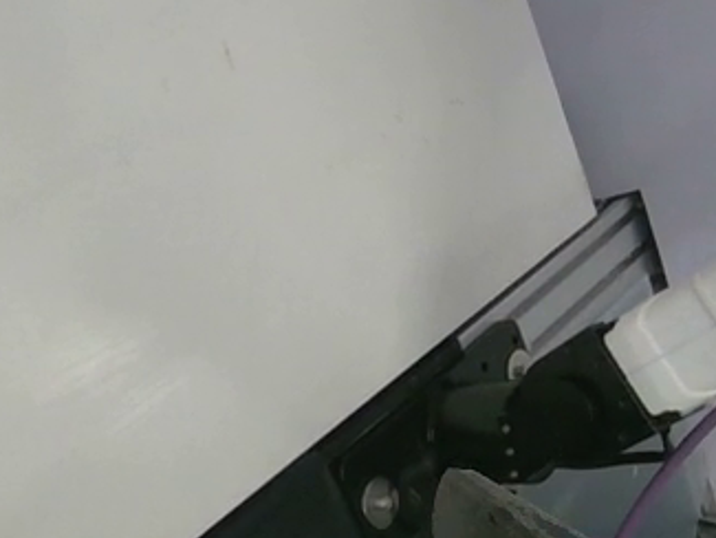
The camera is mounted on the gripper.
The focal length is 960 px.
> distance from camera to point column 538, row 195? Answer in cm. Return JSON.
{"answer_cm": 73.4}
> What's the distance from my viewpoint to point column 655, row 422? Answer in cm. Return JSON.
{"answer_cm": 51.2}
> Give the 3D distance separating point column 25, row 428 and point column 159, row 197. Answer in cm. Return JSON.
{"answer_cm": 13.8}
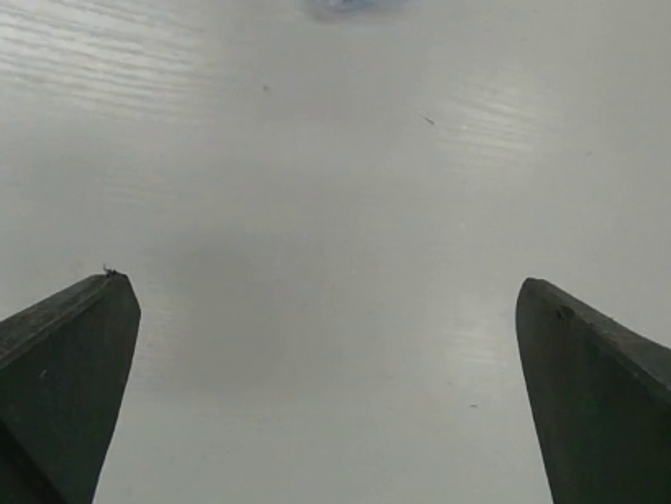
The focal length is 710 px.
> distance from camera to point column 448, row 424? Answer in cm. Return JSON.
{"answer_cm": 42.1}
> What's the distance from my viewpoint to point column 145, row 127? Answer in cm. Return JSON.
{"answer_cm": 33.0}
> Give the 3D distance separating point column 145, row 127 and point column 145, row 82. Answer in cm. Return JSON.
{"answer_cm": 2.0}
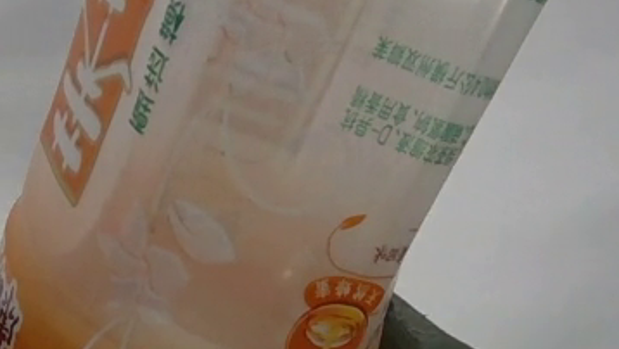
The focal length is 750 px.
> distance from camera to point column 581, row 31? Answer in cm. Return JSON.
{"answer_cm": 46.5}
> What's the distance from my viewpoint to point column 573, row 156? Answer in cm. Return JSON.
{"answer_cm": 48.0}
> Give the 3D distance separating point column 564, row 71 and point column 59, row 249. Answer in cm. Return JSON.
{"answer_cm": 41.8}
